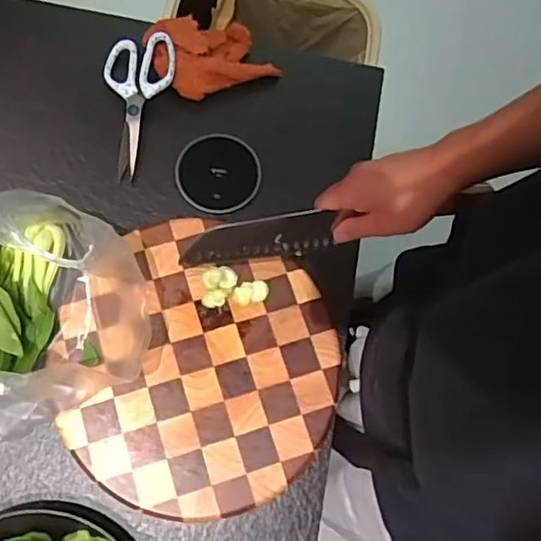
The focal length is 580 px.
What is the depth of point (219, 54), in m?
0.751
